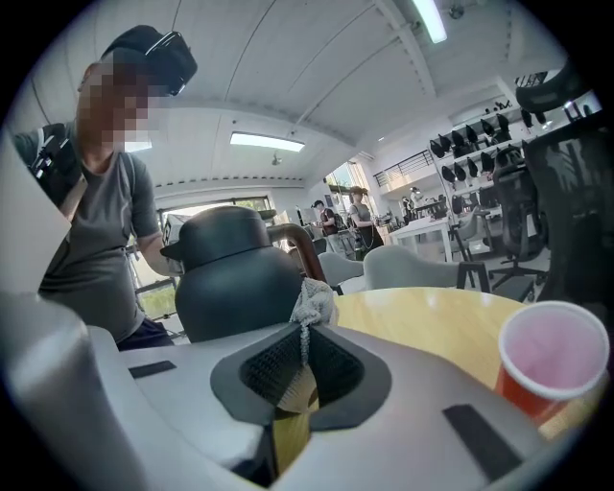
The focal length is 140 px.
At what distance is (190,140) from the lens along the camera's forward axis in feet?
4.806

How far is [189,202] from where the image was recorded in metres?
2.553

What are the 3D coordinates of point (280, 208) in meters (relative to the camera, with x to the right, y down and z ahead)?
(-0.701, -1.063, 3.653)

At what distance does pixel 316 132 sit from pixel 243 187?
2017 mm

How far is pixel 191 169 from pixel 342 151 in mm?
3200

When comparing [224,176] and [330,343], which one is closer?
[330,343]

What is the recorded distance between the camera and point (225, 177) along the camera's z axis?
9.069 ft

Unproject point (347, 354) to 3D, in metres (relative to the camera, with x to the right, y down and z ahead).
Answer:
(0.023, 0.059, 0.069)

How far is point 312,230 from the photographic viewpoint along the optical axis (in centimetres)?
141.9

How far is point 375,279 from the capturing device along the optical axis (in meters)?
0.577

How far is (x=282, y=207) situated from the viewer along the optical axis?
3.697 m

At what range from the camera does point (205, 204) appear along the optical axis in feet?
9.315

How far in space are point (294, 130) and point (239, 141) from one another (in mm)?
1036

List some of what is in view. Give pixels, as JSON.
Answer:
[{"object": "grey cloth", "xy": [313, 301]}, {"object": "red cup", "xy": [553, 369]}]

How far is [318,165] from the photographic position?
138.00 inches

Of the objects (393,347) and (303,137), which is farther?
(303,137)

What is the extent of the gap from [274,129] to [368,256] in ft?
8.241
